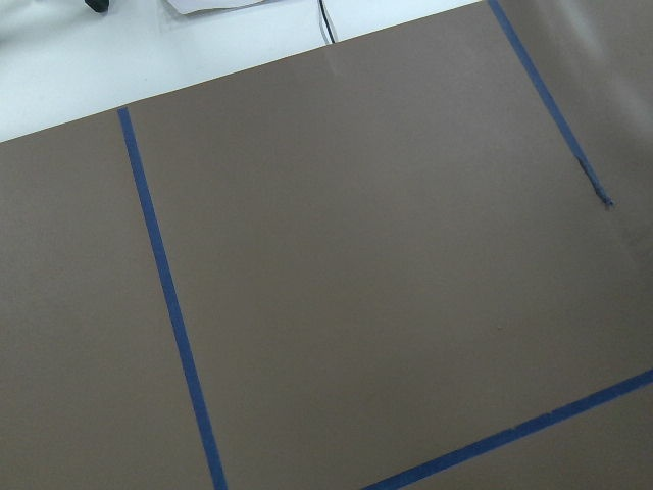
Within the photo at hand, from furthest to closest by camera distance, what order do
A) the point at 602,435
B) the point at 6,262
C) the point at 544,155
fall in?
the point at 544,155 → the point at 6,262 → the point at 602,435

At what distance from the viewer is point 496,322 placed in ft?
1.347

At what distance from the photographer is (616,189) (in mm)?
448

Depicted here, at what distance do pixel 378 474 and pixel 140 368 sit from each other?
0.212 meters

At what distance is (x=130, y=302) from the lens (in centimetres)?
41.2

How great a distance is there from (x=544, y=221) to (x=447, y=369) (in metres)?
0.166

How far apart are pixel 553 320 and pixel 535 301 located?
0.021m

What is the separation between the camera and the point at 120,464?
0.375 metres

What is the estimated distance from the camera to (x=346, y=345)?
0.404 meters

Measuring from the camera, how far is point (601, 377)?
39.8 cm

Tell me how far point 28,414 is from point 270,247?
24.0 centimetres

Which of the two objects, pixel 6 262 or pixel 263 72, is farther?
pixel 263 72

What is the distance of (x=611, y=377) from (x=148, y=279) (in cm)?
40.5

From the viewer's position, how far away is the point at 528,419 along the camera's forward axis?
0.388 metres

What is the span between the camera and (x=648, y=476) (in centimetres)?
37.6

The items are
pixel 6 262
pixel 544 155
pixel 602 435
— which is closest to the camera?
pixel 602 435

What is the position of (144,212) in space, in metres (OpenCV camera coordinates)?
(-0.168, -0.032, 0.436)

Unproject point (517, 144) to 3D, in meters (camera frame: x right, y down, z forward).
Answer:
(0.185, -0.100, 0.461)

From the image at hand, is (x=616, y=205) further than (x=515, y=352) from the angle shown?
Yes

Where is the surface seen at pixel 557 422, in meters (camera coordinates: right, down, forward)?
(0.188, 0.143, 0.387)

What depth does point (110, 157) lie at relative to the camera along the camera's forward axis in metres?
0.451

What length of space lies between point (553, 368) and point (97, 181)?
1.443 ft

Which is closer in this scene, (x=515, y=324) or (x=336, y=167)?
(x=515, y=324)
